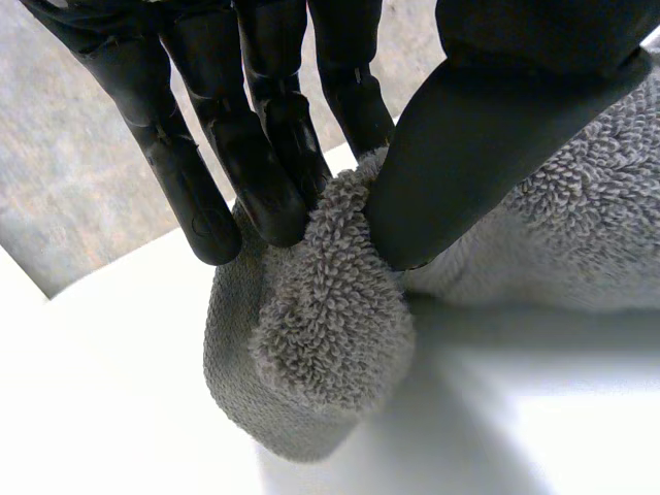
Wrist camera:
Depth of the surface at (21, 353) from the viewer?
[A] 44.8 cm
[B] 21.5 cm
[A]
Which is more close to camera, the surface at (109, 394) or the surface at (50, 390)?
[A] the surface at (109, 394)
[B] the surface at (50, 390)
[A]
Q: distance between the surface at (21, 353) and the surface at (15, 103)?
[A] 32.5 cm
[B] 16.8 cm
[A]
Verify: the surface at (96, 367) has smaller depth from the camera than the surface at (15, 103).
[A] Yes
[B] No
[A]
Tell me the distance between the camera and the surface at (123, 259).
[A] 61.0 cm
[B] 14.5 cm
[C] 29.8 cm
[A]
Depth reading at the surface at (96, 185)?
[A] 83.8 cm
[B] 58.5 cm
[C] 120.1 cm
[B]
